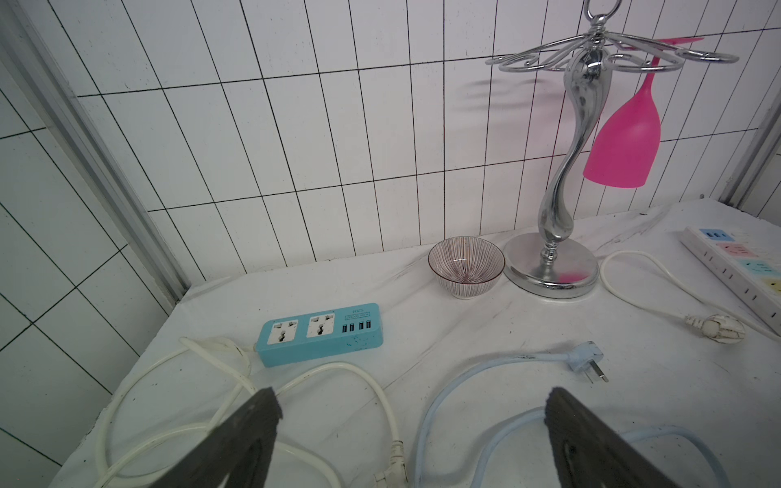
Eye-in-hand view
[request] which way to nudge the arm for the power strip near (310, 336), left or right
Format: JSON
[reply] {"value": "left"}
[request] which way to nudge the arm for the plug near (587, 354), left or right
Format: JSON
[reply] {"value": "right"}
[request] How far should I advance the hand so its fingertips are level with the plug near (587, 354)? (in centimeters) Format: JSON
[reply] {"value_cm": 17.0}
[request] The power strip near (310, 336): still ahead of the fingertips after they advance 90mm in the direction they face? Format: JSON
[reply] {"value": true}
